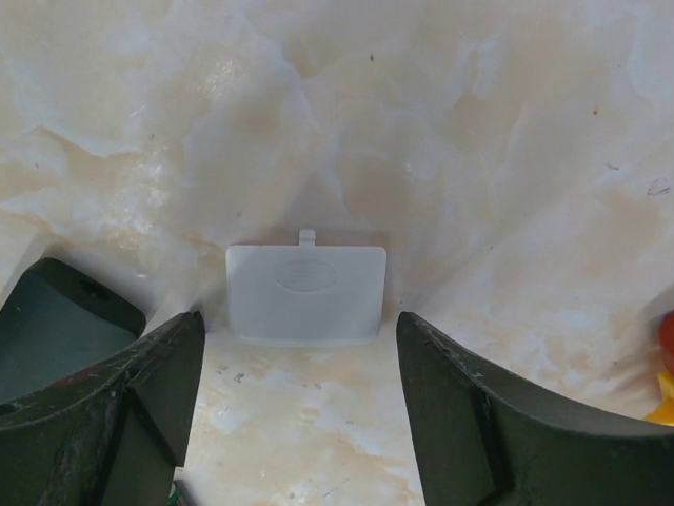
- Using depth, how far is the spot at (387, 263) from the spot at (539, 61)?
A. 6.9 cm
B. 10.5 cm
- A
- Would you say the spot at (380, 178) sits under 20 cm away from the camera?
A. Yes
B. No
- A
- what is distance of the spot at (200, 471) to the camera
A. 26.9 cm
B. 17.9 cm
- B
- What depth would a depth sensor at the camera report for the spot at (115, 286)?
A. 6.7 cm
B. 59.8 cm
C. 28.9 cm
D. 14.0 cm
- D
- Relative to the camera, is the spot at (387, 263) farther off than the spot at (310, 62)?
A. No
B. Yes
- B
- depth from camera for the spot at (539, 61)
A. 6.6 cm
B. 23.0 cm
C. 12.4 cm
- C
- Tell me the distance between the spot at (115, 286) and the spot at (200, 471).
A. 8.8 cm
B. 5.2 cm
- A
